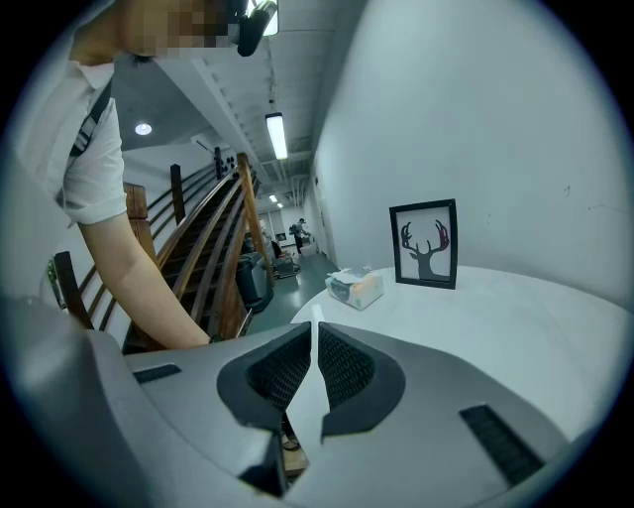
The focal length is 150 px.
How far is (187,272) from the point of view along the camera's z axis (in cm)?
73.1

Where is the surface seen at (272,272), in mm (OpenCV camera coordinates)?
(-856, 386, 2865)

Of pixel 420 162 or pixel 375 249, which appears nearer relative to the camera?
pixel 420 162

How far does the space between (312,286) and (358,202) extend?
1.538 metres

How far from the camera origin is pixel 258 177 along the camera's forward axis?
330.9cm

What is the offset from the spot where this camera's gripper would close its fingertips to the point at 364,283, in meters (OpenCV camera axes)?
(0.111, 0.014, 0.208)

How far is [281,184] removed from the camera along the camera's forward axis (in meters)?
3.794

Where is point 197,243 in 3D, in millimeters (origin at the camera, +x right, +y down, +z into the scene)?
(-830, -64, 886)

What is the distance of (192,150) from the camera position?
265.3cm

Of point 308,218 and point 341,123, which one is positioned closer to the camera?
point 341,123

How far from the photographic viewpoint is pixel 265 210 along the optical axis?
12.944 feet

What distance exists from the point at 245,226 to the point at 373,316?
7.569ft

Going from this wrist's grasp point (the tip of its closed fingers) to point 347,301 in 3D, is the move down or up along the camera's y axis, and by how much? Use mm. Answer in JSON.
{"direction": "down", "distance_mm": 60}

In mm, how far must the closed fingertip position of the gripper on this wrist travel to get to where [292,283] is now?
2629

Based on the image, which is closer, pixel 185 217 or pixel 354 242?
pixel 185 217

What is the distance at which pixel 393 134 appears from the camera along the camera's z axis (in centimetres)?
60.8

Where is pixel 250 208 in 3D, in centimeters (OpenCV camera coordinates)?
(-108.4, -71.6, 228.1)

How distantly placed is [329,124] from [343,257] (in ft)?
5.859

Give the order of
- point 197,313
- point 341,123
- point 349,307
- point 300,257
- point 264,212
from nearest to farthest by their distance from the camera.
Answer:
point 349,307 → point 197,313 → point 341,123 → point 264,212 → point 300,257

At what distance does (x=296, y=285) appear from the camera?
8.270ft

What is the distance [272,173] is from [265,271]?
2.626 m

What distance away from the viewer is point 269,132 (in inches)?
63.44

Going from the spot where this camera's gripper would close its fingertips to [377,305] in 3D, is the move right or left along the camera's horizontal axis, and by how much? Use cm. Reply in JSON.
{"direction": "right", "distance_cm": 14.5}

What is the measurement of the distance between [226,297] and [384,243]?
4.727 feet

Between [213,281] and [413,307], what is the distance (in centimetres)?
154.0

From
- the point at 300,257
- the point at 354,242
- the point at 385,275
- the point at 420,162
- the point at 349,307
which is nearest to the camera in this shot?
the point at 349,307

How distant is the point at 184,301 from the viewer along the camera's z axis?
1.117m
